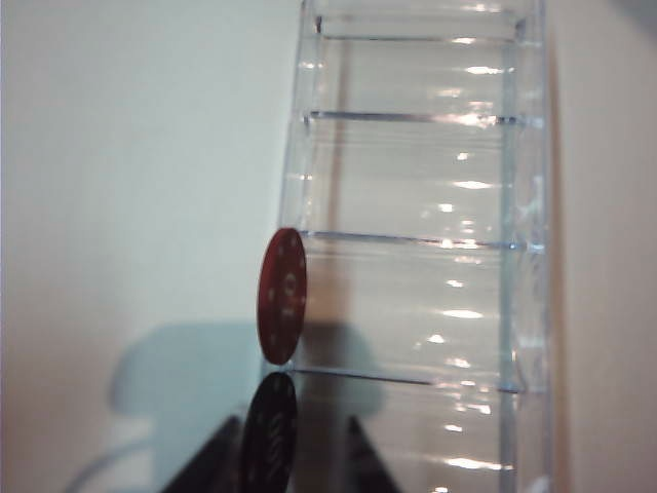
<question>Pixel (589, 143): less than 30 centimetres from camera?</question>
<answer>Yep.</answer>
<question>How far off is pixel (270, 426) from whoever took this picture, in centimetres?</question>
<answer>11.9 centimetres.</answer>
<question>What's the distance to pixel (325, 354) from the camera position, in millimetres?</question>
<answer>148 millimetres.</answer>
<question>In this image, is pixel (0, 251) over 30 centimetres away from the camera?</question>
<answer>Nope.</answer>
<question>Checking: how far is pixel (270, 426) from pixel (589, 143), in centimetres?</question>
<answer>13.5 centimetres.</answer>
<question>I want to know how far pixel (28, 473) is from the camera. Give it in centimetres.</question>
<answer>14.7 centimetres.</answer>
